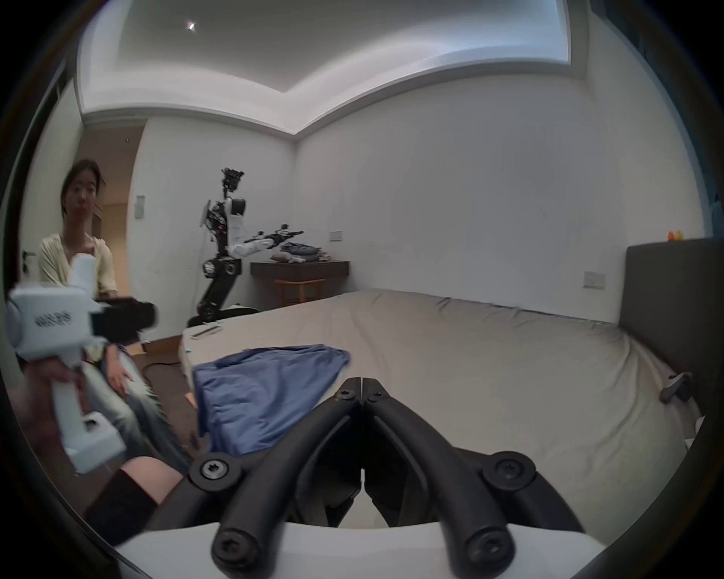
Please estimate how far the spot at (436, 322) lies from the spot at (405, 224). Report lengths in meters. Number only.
0.93
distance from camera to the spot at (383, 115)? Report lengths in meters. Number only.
1.55
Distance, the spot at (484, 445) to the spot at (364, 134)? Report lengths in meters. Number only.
2.28
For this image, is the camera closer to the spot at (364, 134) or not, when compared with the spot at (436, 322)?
No.
